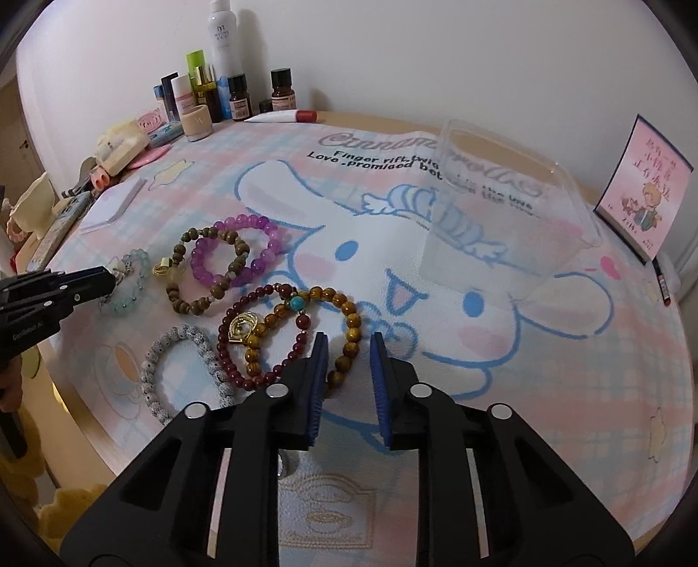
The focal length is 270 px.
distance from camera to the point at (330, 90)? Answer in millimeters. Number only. 362
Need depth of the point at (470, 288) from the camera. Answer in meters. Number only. 0.160
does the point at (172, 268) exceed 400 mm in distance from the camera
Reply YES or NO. NO.
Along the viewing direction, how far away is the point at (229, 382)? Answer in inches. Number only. 4.8
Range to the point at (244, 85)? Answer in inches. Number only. 13.2
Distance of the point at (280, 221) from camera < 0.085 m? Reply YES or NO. NO.
